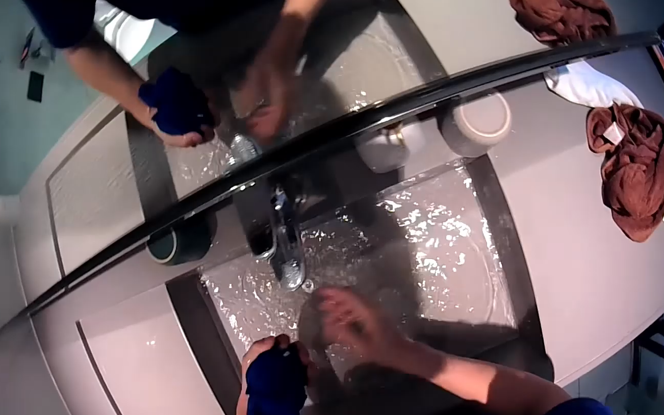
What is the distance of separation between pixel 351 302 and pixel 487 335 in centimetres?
33.8

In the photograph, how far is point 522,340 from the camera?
19.06 inches

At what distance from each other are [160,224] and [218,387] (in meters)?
0.602

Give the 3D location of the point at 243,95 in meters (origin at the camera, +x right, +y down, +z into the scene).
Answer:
(-0.129, -0.166, 0.430)

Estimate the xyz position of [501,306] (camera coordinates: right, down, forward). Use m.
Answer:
(0.340, 0.194, 0.537)

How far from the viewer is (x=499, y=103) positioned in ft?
1.072

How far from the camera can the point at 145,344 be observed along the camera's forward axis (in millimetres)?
511

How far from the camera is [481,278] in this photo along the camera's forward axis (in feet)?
1.787

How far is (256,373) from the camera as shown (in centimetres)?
38.5

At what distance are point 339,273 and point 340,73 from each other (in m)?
0.402

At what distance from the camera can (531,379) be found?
0.288 metres

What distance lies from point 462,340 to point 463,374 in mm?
248

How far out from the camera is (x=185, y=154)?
0.655 metres

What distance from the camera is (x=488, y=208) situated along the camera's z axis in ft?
1.653

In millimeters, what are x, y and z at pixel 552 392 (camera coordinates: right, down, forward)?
(271, 221, 261)

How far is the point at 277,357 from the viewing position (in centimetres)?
39.7
